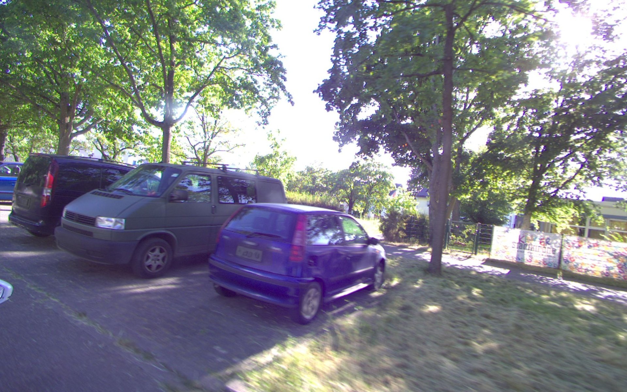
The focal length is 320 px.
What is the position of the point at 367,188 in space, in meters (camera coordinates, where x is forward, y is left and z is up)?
(61.78, -10.04, 2.89)

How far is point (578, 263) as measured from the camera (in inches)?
508

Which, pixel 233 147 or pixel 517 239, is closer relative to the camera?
pixel 517 239

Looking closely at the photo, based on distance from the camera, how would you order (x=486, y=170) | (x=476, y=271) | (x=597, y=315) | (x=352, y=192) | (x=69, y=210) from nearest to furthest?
1. (x=69, y=210)
2. (x=597, y=315)
3. (x=476, y=271)
4. (x=486, y=170)
5. (x=352, y=192)

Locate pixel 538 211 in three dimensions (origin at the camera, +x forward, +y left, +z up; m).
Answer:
(14.06, -9.73, -0.26)

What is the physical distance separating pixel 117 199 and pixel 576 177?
15.2 meters

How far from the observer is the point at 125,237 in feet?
15.7

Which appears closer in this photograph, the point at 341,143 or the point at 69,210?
the point at 69,210

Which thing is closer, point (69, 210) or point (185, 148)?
point (69, 210)

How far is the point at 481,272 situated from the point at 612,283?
577 centimetres

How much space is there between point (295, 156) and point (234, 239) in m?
16.3

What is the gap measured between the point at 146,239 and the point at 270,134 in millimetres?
15319

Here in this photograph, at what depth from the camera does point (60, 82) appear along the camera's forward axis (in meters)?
18.0

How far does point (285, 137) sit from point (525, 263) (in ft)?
47.0

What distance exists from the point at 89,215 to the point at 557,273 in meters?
14.3

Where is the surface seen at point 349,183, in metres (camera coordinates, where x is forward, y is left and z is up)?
(58.17, -6.24, 3.67)

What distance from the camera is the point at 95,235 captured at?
15.4 ft

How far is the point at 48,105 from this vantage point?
23.6 meters

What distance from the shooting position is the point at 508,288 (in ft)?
24.9

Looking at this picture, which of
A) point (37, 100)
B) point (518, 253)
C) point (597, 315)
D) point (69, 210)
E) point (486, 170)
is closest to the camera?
point (69, 210)

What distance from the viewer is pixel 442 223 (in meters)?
8.07

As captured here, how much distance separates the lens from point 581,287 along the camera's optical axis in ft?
32.1

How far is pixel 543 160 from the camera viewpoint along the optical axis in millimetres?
11800
